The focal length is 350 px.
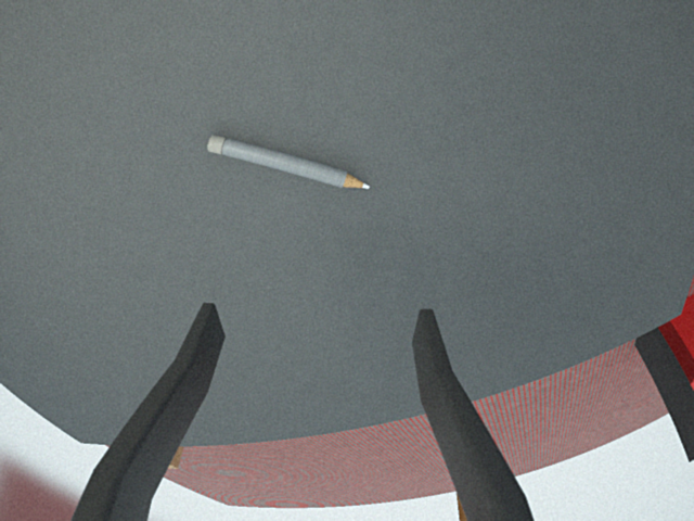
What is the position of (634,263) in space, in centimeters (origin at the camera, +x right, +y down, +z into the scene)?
(26.6, 0.2, 24.3)

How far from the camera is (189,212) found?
0.23 m

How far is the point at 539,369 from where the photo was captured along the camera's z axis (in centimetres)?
34.0

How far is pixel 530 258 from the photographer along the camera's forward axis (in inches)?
9.61

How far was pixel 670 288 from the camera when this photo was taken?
0.860 ft

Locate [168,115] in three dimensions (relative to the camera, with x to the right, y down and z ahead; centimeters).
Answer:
(-11.1, -9.0, 18.3)

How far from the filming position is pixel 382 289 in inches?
10.48

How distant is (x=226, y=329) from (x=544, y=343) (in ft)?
1.04

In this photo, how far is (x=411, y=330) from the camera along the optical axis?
296 millimetres

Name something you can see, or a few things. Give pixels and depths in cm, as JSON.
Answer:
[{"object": "pen", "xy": [283, 162], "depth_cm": 19.3}]

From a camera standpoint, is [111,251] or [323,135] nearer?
[323,135]

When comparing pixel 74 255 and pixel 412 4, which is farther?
pixel 74 255

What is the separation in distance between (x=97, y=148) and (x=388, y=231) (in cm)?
21.8

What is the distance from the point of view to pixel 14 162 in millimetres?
192

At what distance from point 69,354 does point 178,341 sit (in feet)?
0.74

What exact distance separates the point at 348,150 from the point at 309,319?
0.494 ft

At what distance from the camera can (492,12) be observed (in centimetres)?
14.2

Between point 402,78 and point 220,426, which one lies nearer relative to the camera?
point 402,78
